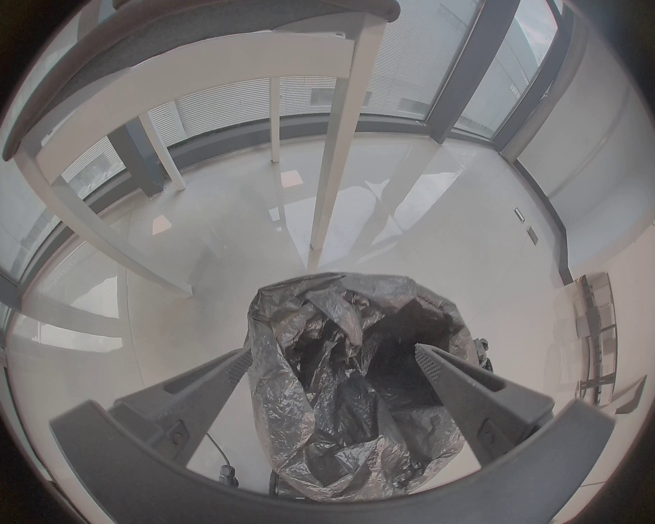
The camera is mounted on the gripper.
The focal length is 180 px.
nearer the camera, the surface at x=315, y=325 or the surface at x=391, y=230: surface at x=315, y=325
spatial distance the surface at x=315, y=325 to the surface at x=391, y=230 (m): 0.443
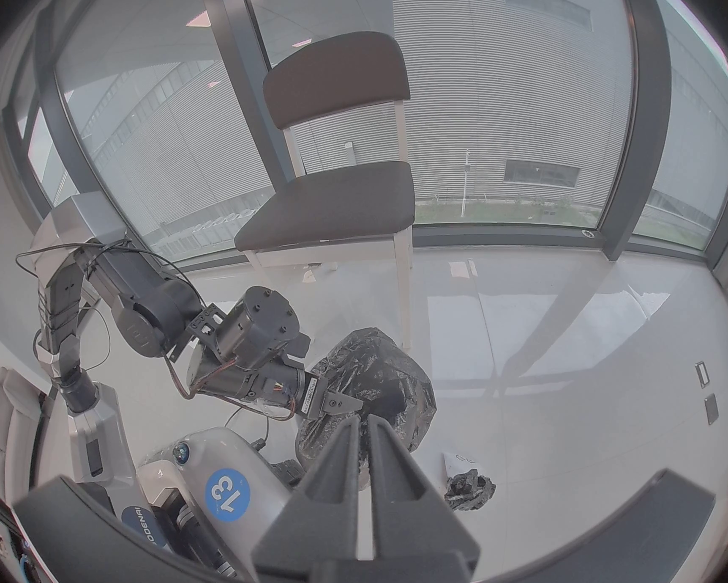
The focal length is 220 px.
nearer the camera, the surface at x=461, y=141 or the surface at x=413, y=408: surface at x=413, y=408
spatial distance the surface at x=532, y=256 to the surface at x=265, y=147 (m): 1.132
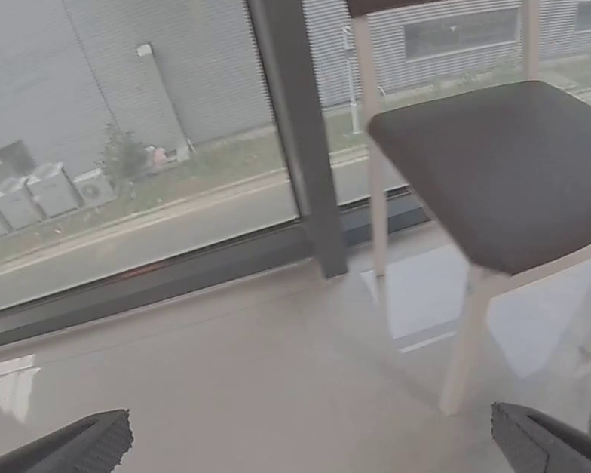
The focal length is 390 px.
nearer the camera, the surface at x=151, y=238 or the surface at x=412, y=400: surface at x=412, y=400
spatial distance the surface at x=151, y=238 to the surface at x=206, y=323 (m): 0.255
